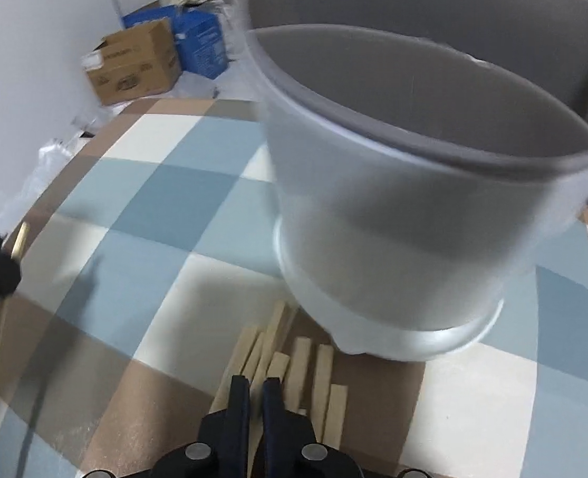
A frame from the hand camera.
### How far does pixel (x=95, y=57) lie from the point of view of this shot?
A: 26.2 centimeters B: 75.0 centimeters C: 44.3 centimeters D: 15.5 centimeters
B: 75.0 centimeters

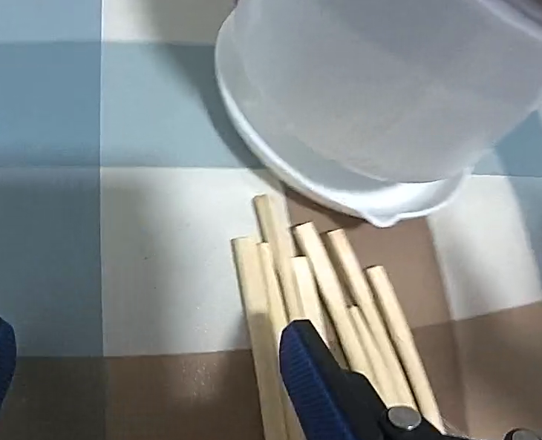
### How far does pixel (x=290, y=346) lie from the point of view of this shot?
A: 23.3 centimeters B: 11.1 centimeters C: 49.2 centimeters
B: 11.1 centimeters

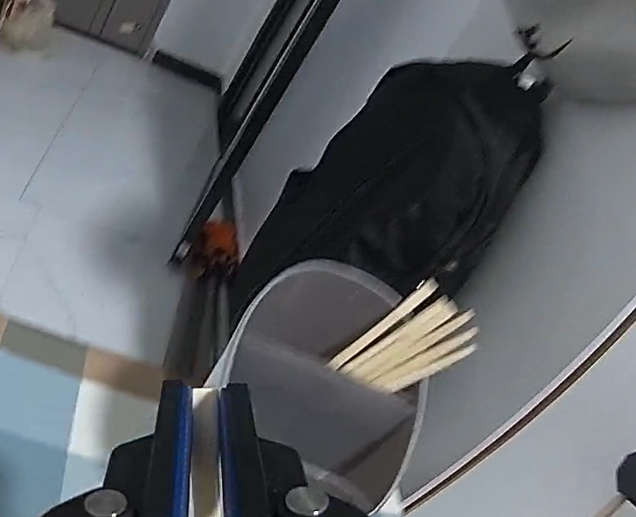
### How far does pixel (x=539, y=169) lie from the point of view of this shot?
A: 254.0 centimeters B: 54.3 centimeters C: 117.4 centimeters D: 25.1 centimeters
B: 54.3 centimeters

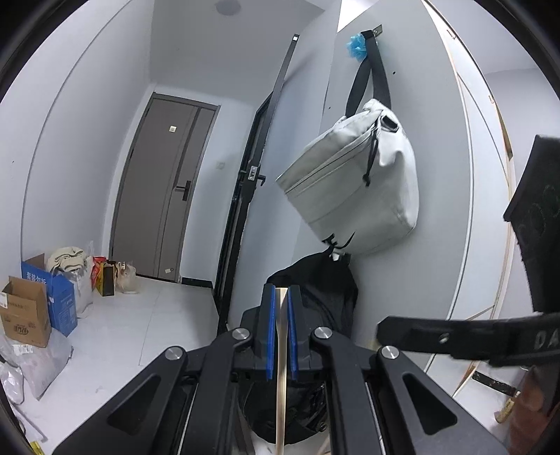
### How far does pixel (x=435, y=310) lie from the point of view of this shot?
A: 25.3 centimeters B: 52.8 centimeters C: 12.1 centimeters
A: 25.3 centimeters

